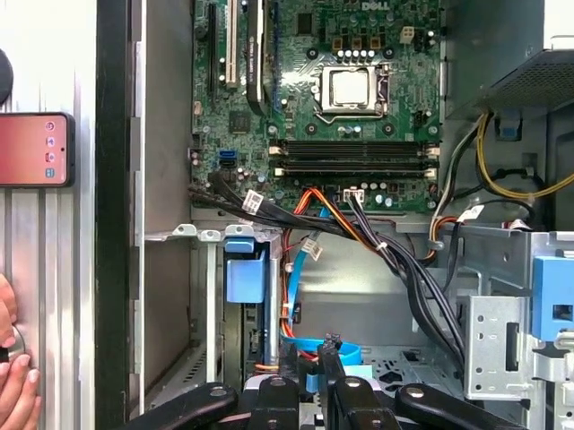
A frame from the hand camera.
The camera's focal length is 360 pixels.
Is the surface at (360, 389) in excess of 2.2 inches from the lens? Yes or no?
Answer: yes
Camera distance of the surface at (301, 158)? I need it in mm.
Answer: 345 millimeters
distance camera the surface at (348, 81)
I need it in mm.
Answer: 344 millimeters
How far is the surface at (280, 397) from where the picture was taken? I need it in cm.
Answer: 10.2 centimeters
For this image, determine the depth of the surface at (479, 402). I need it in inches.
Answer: 8.8 inches
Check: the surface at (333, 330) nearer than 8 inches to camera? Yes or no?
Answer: no
